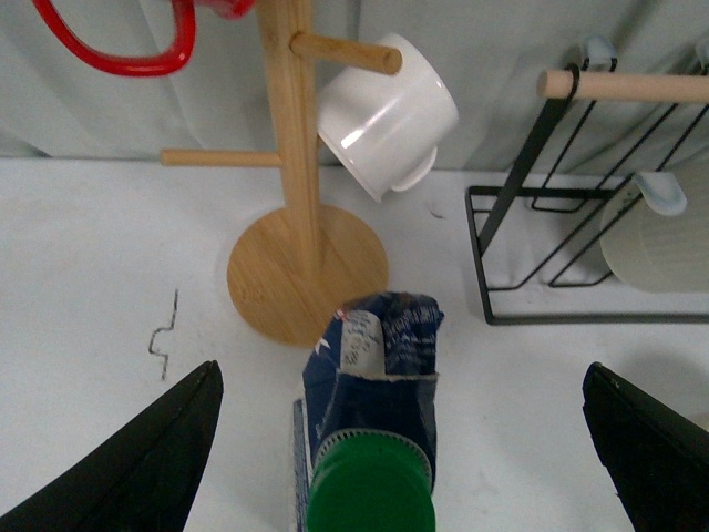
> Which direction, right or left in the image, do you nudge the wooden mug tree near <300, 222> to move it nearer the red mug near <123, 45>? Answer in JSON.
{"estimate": "left"}
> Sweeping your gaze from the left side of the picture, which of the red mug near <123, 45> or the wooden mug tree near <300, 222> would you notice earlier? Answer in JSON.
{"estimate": "the red mug"}
